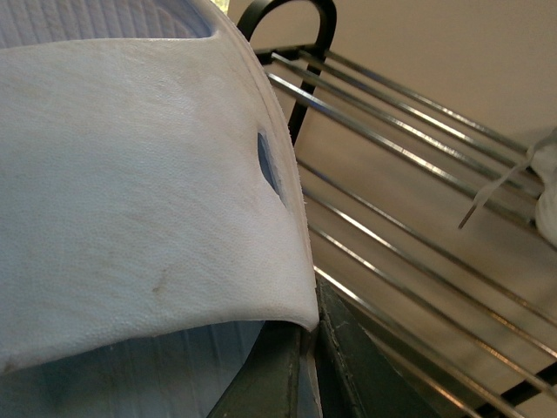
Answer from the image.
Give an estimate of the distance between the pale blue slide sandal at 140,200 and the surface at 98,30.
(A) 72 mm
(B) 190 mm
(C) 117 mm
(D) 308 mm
A
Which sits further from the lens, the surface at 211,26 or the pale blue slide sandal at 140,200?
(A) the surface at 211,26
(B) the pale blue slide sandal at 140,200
A
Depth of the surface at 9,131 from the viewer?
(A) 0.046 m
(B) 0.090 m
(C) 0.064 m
C
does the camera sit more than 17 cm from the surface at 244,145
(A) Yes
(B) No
B
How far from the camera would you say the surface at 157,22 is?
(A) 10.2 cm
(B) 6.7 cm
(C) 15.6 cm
A
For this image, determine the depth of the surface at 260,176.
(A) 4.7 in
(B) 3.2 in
B
